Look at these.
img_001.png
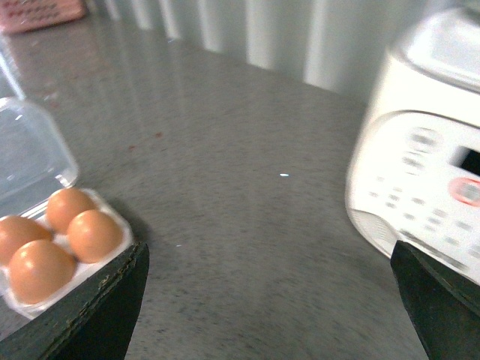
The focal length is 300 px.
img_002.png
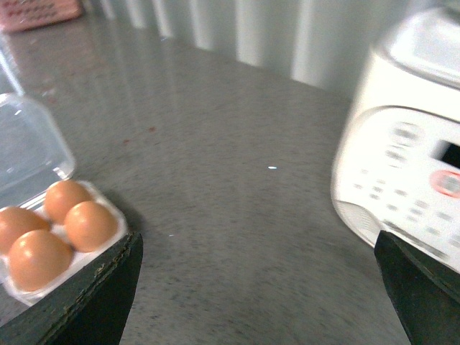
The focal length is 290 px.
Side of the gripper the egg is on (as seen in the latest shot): left
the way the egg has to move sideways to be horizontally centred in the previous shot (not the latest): right.
